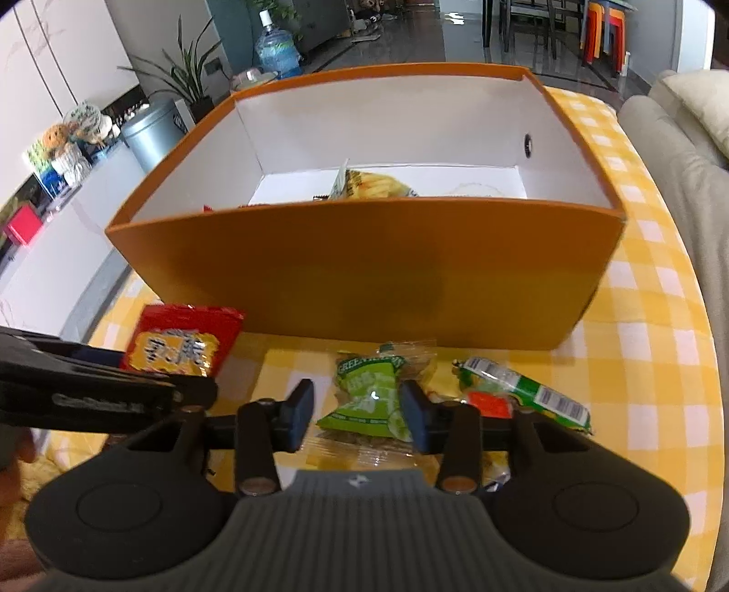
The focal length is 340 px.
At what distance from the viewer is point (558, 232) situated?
124 millimetres

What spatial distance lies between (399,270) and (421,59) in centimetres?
244.0

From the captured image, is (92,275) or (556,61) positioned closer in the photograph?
(92,275)

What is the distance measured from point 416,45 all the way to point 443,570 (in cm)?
307.9

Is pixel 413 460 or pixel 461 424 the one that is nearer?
pixel 461 424

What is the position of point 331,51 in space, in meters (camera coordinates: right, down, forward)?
(-0.257, -2.267, 2.384)

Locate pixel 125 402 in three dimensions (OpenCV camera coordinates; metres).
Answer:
(-0.089, 0.036, 0.104)

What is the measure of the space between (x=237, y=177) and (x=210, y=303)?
0.171 meters

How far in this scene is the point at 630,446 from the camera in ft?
0.491

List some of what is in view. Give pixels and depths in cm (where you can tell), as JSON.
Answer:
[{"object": "yellow chip bag", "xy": [378, 187], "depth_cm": 20.8}, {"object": "box", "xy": [365, 283], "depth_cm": 17.6}, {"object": "sofa", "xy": [675, 150]}, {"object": "green-labelled clear snack packet", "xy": [369, 401]}]

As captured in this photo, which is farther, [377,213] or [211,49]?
[211,49]

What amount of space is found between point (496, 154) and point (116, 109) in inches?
70.95

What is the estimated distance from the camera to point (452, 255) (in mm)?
149

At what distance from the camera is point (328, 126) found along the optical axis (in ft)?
1.034

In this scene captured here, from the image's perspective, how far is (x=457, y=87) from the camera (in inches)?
10.05

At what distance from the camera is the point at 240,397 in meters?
0.223

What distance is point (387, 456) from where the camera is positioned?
0.179m

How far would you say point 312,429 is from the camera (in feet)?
0.663
